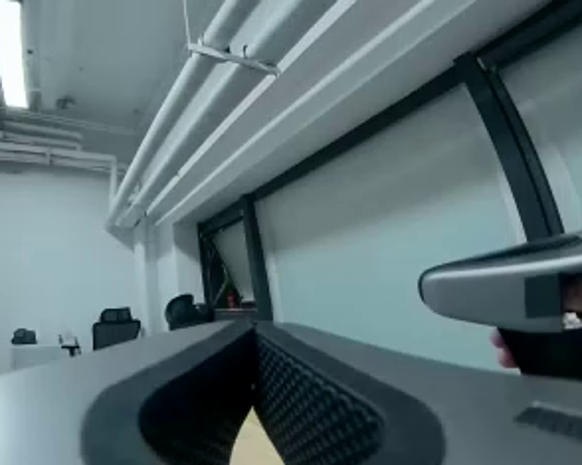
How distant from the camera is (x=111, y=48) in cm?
212.1

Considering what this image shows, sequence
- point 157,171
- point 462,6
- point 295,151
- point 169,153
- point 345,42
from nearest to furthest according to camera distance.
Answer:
1. point 462,6
2. point 345,42
3. point 295,151
4. point 169,153
5. point 157,171

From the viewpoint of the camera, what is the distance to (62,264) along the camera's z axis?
2.866 m

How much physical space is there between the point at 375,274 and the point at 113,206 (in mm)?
2504

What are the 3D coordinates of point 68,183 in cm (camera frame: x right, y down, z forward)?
(-274.9, -53.8, 306.3)

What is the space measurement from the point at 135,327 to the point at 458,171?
10.171 feet

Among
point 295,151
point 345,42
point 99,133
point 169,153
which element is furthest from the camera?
point 99,133

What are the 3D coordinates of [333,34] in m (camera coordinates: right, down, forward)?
(0.195, -0.801, 1.061)

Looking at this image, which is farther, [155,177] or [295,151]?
[155,177]

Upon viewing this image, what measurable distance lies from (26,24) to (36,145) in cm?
136.1

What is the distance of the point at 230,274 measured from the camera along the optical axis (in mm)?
3012

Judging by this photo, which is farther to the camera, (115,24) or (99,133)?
(99,133)

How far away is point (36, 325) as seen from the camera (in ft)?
8.340

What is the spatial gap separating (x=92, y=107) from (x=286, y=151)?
9.093 feet

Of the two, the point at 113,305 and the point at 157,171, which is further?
the point at 113,305

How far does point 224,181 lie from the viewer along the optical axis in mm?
1977

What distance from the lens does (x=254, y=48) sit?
1052mm

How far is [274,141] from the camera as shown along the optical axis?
5.051 feet

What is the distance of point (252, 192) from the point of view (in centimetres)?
224.0

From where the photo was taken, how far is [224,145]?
6.115 ft

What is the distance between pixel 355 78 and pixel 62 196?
3.574 meters

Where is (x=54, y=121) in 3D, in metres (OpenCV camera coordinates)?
(-2.672, -1.187, 2.596)

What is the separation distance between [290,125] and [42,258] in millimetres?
3180
